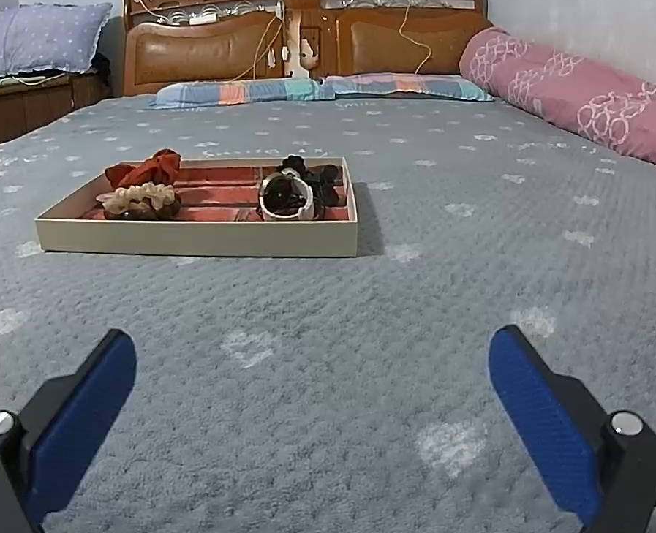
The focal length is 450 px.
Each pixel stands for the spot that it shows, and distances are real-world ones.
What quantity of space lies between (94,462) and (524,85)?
147.8 cm

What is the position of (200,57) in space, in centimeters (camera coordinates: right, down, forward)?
(-57.8, -92.9, 181.4)

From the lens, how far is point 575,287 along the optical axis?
33.6 cm

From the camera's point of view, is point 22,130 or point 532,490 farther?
point 22,130

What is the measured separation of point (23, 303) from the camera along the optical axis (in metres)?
0.319

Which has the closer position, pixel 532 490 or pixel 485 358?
pixel 532 490

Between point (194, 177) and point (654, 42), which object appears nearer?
point (194, 177)

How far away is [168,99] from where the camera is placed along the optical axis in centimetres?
150.4

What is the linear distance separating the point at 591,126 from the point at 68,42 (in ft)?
6.760

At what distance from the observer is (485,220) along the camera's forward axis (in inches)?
18.63

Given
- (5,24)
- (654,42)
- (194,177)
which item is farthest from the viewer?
(5,24)

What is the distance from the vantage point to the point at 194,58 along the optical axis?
1816 mm

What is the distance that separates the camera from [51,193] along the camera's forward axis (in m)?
0.588

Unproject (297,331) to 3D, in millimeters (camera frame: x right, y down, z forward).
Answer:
(-21, 45, 308)

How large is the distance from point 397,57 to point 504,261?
1.722 m

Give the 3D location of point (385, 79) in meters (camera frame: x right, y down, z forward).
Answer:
(0.227, -0.718, 1.630)

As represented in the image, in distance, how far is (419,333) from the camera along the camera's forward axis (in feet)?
0.996

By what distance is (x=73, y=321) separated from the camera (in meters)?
0.302

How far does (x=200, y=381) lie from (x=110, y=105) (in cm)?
171.1

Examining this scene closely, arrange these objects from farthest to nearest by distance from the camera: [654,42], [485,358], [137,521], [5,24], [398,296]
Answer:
[5,24] → [654,42] → [398,296] → [485,358] → [137,521]

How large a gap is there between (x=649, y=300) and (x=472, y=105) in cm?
131.0

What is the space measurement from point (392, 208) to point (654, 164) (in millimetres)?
608

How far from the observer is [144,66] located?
183.0 centimetres
